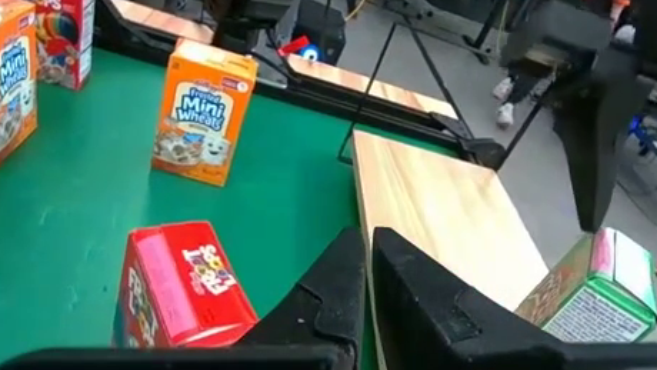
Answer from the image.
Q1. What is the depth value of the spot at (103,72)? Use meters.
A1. 0.548 metres

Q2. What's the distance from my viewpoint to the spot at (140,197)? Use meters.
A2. 0.409 metres

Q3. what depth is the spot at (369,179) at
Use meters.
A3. 0.488 metres

